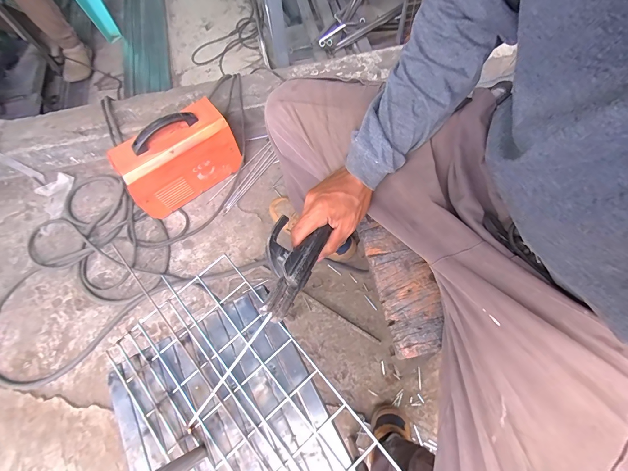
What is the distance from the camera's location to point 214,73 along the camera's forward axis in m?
1.616

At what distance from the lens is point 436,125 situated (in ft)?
1.244

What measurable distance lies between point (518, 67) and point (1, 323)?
4.215 feet

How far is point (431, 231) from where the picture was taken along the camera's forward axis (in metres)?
0.398

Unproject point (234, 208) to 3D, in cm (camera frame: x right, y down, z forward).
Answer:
(-25.0, -8.6, 96.2)

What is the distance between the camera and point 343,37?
128.1 centimetres

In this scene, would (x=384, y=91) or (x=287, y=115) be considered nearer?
(x=384, y=91)

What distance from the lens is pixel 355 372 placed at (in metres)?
0.781

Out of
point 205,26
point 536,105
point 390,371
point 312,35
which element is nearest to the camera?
point 536,105

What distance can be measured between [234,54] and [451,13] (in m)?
1.609

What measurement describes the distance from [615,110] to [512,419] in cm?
28.1

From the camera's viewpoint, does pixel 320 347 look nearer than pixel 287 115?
No

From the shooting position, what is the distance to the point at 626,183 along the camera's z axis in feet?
0.647

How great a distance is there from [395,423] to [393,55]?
1.087 m

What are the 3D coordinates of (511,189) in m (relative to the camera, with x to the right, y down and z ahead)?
(0.202, -0.047, 0.311)

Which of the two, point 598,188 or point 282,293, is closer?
point 598,188

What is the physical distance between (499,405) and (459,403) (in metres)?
0.043

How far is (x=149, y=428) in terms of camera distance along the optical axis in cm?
40.7

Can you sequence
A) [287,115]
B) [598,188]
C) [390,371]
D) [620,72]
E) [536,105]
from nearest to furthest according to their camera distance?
1. [620,72]
2. [598,188]
3. [536,105]
4. [287,115]
5. [390,371]

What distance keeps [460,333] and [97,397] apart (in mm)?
914

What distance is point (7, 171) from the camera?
0.986 m

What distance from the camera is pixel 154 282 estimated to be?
0.885m

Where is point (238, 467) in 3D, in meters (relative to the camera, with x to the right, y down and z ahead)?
(-0.096, 0.295, 0.388)
